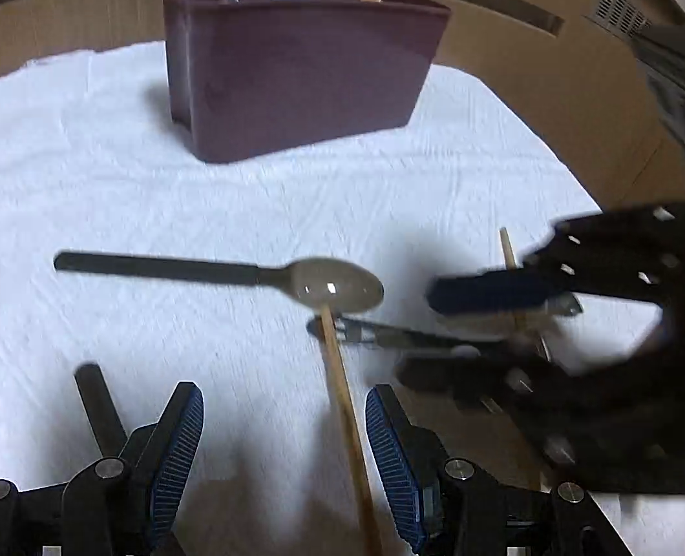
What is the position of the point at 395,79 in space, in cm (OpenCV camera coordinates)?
(4.0, -13.4, 24.5)

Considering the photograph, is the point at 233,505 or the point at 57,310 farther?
the point at 57,310

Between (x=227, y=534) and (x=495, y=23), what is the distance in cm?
52.6

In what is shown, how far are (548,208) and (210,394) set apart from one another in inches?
10.97

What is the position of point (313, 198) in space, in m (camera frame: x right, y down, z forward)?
(-0.016, -0.045, 0.224)

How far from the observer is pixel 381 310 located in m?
0.19

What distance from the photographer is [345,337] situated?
0.17 m

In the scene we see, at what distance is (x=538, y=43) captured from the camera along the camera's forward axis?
1.372 feet

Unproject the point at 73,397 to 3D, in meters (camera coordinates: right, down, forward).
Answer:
(-0.105, 0.048, 0.126)

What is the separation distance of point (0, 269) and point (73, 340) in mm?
66

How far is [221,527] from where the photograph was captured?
11.5cm

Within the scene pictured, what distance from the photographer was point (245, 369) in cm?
15.5

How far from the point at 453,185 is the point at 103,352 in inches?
9.32

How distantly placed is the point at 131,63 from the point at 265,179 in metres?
0.19

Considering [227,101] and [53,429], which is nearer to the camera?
[53,429]

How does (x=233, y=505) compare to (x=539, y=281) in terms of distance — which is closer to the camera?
(x=233, y=505)

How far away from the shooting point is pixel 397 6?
19.2 centimetres

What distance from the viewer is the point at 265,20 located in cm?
15.9

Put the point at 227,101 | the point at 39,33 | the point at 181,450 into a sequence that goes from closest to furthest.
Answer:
the point at 181,450 < the point at 227,101 < the point at 39,33

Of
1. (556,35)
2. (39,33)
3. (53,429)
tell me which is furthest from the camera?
(556,35)

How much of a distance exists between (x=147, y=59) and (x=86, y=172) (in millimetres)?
151

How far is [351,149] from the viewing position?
0.26 metres

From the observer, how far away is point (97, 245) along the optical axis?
170mm
